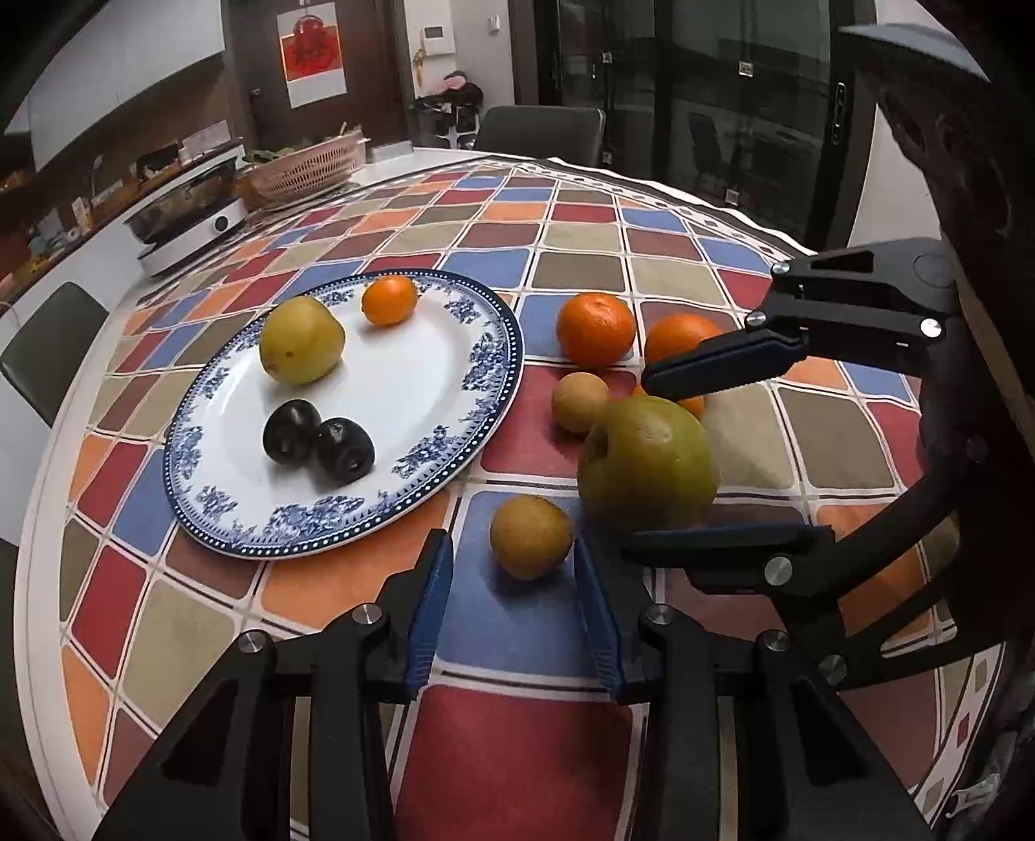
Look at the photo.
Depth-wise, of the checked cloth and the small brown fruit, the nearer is the small brown fruit.
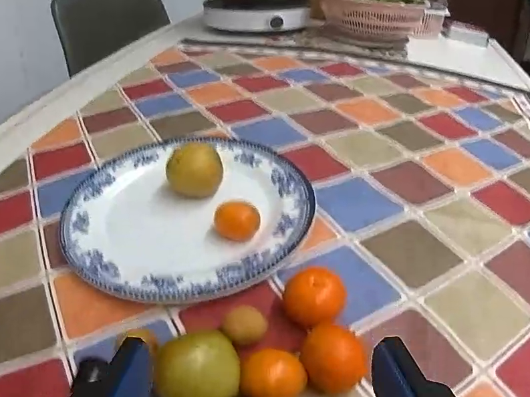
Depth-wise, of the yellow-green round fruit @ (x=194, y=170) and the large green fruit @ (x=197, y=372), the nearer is the large green fruit.
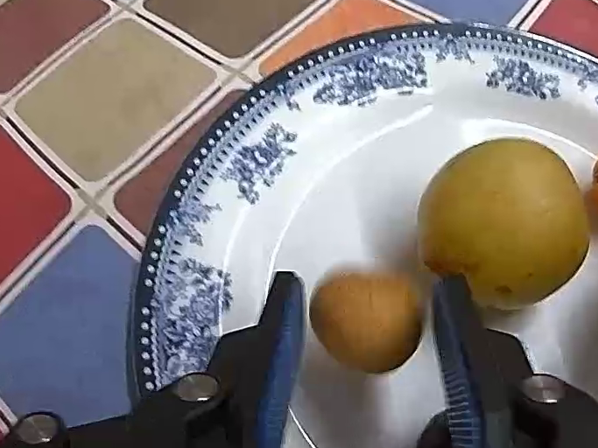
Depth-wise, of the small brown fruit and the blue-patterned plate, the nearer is the small brown fruit.
